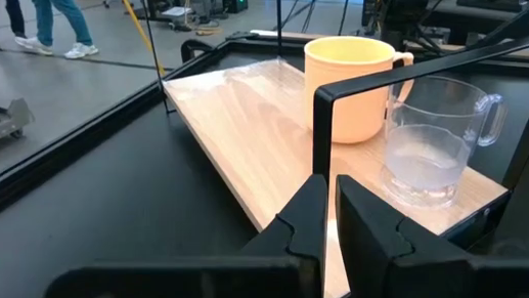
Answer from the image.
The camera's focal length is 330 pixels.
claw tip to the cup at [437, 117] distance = 15.0 centimetres.
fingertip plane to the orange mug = 21.2 centimetres.
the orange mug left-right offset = 4.8 centimetres right.
